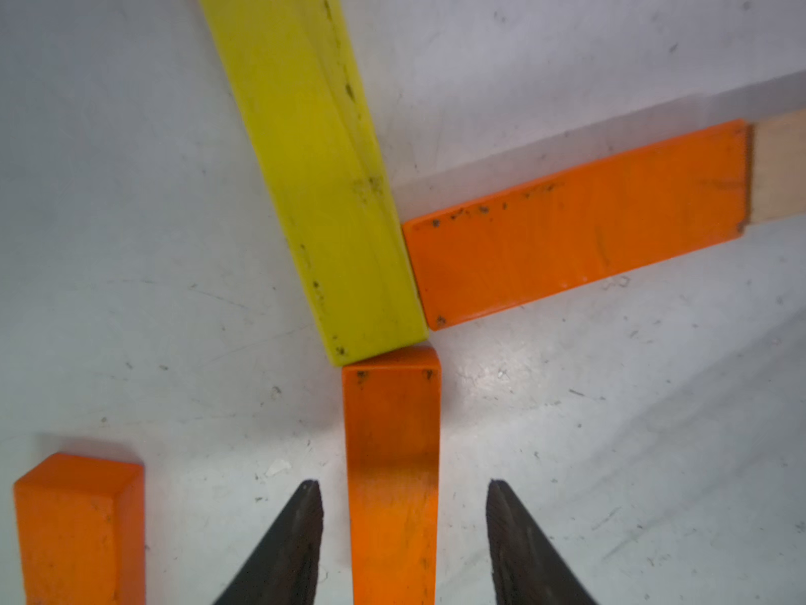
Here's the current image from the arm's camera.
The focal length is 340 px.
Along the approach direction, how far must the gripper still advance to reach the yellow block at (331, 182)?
About 2 cm.
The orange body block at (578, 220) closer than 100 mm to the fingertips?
Yes.
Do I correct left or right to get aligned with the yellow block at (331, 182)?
Left.
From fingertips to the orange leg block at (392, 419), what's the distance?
About 2 cm.
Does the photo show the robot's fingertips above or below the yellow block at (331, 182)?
Below.
